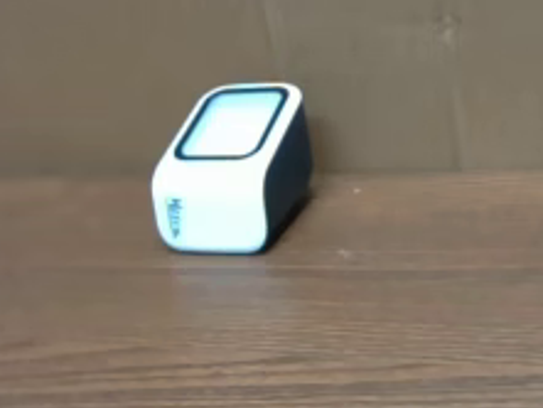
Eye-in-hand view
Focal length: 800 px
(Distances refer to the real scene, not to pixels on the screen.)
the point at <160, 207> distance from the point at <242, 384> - 194 mm.
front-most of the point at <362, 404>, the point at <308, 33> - The point at <362, 404>.
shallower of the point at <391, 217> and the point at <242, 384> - The point at <242, 384>.
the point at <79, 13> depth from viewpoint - 742 mm.
